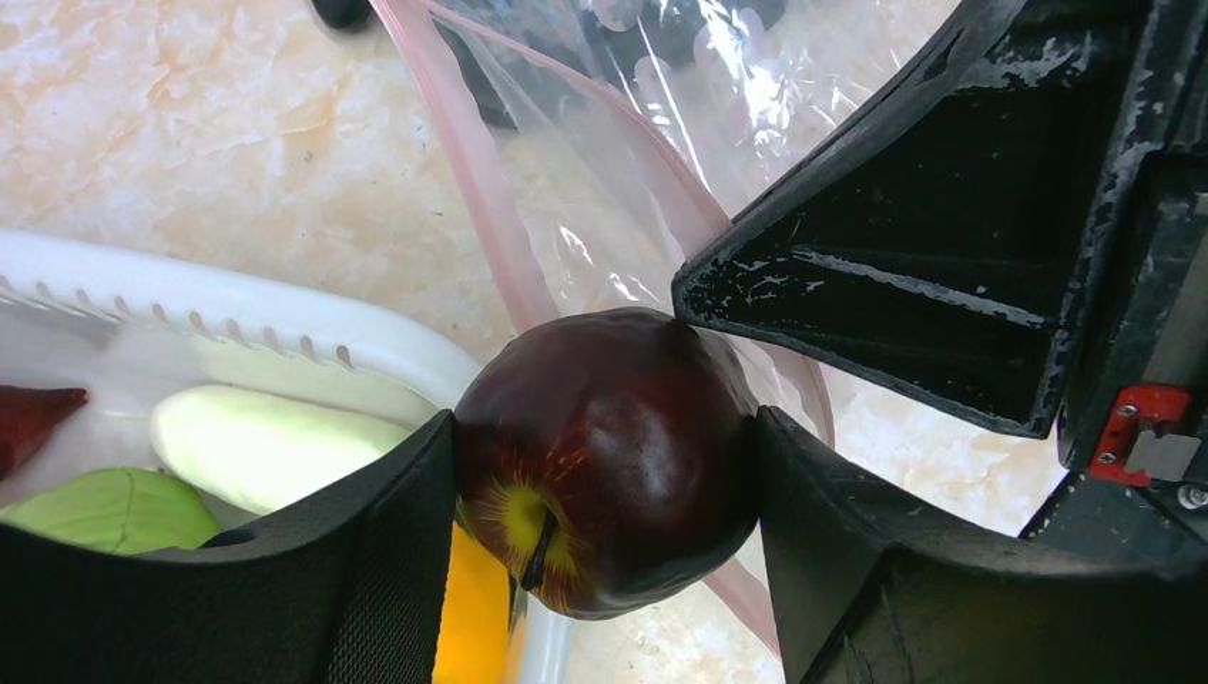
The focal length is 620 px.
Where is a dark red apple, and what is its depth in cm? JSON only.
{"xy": [606, 462], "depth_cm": 11.6}
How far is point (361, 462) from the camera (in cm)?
27.0
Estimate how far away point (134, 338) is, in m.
0.327
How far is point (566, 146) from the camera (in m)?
0.370
